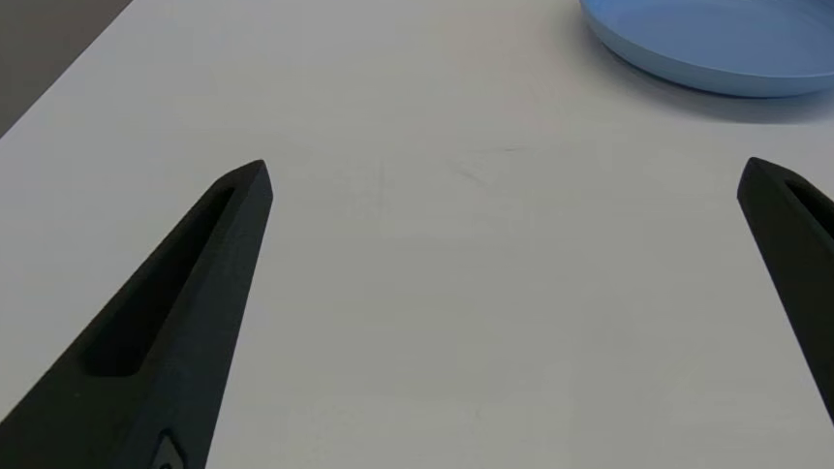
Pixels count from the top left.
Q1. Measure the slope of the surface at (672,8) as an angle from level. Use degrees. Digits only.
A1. 3

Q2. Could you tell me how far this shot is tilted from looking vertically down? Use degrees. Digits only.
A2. 46

